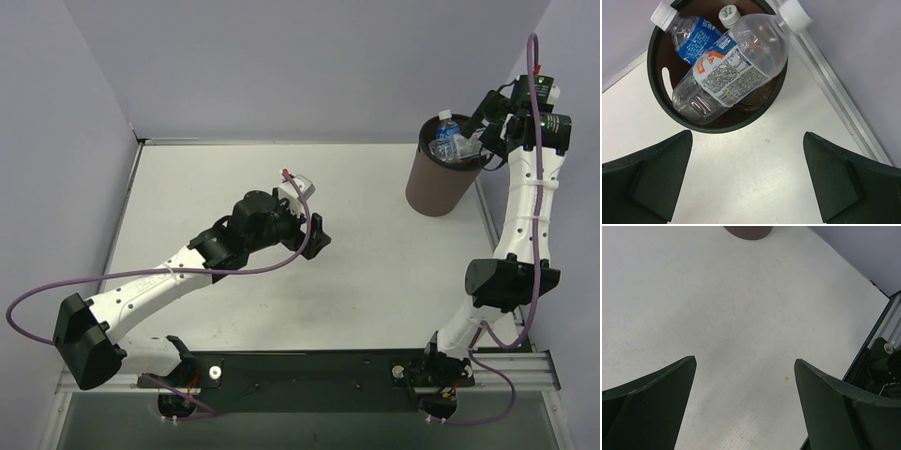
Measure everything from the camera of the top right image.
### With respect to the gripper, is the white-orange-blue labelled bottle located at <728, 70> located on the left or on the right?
Left.

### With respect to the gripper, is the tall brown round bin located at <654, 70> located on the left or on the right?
Left.

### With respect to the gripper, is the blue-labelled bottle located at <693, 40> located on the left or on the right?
Left.

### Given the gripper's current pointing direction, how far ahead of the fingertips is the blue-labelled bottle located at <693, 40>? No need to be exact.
14 cm.

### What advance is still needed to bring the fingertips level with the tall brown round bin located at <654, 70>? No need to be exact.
13 cm.

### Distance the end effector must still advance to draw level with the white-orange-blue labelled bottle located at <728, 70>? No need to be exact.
8 cm.

